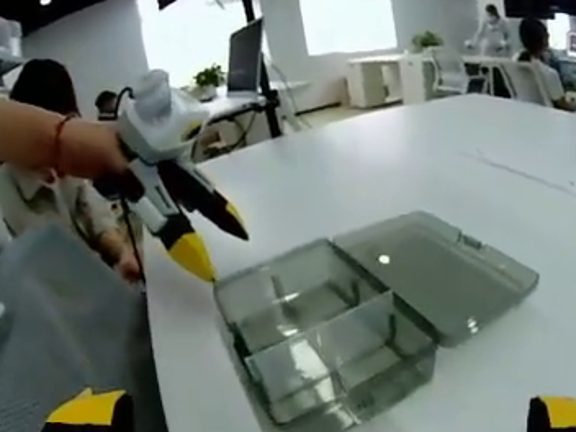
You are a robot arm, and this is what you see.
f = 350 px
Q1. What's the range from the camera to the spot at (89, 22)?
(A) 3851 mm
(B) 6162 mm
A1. A

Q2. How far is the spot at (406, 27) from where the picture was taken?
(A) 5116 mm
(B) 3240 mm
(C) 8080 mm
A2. A

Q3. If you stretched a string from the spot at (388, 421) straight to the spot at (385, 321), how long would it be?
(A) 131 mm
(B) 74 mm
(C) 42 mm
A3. B

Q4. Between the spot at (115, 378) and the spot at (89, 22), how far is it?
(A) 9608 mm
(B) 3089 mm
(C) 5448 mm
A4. C

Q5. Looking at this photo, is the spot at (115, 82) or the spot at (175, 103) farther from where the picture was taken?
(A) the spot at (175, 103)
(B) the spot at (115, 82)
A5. B

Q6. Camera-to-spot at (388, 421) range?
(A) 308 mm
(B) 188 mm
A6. B

